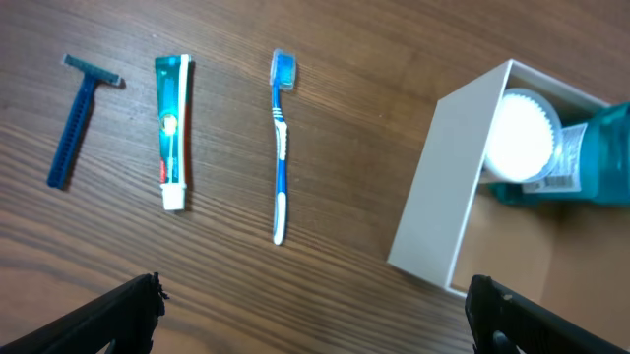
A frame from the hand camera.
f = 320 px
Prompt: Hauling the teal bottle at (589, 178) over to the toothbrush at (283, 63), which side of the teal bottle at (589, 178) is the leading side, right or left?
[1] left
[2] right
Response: [1] left

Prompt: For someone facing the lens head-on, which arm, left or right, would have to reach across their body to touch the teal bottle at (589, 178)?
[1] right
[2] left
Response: [1] right

